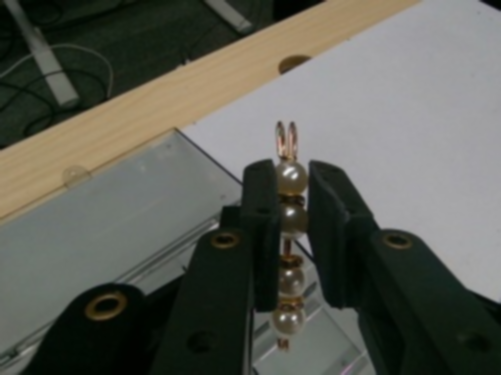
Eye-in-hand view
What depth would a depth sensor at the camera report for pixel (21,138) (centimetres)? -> about 117.8 centimeters
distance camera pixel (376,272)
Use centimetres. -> about 6.9 centimeters
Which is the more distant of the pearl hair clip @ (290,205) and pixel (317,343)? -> pixel (317,343)
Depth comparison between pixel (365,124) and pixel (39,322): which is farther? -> pixel (365,124)
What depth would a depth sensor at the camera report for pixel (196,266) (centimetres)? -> about 6.7 centimeters
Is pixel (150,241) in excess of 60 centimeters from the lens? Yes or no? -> no
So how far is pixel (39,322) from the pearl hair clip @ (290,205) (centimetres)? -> about 20.2 centimeters
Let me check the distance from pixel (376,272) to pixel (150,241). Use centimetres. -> about 20.6 centimeters
